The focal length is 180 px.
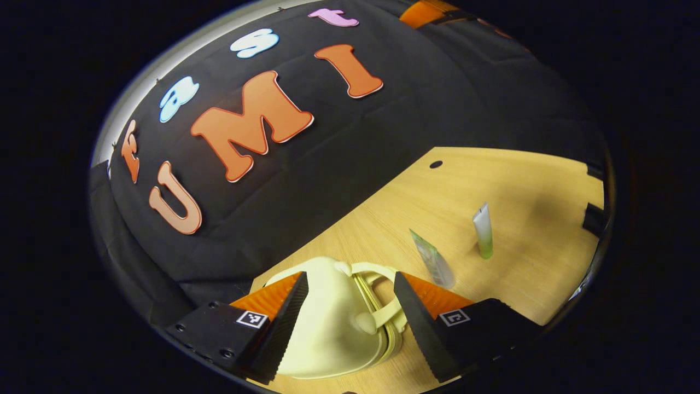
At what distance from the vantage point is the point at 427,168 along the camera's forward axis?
0.618 meters

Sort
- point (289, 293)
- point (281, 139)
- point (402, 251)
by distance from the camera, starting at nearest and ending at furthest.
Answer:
1. point (289, 293)
2. point (402, 251)
3. point (281, 139)

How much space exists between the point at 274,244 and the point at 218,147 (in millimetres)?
472

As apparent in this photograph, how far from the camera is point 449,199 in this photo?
0.434m

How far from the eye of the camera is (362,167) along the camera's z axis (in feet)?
2.067

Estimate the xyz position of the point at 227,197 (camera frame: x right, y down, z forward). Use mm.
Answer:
(-439, -11, 519)

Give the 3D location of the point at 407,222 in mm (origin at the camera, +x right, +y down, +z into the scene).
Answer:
(162, 69, 466)

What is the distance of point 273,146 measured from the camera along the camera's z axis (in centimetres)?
51.1

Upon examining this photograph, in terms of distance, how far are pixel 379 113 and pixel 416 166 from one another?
290mm

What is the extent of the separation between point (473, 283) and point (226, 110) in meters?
0.835

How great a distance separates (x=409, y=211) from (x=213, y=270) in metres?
0.851

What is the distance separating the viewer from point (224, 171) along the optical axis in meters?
0.483

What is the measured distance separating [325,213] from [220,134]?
51.7cm

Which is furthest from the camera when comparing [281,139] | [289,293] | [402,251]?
[281,139]

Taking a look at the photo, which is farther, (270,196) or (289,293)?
(270,196)

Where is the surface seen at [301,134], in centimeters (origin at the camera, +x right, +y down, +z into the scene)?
(-15.9, -24.6, 52.2)

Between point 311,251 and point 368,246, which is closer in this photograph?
point 368,246

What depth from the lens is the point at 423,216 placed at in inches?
17.66

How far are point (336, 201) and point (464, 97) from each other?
2.811 ft

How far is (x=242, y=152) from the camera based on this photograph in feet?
1.585

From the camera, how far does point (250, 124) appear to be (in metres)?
0.457

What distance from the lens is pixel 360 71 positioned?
1.518 ft
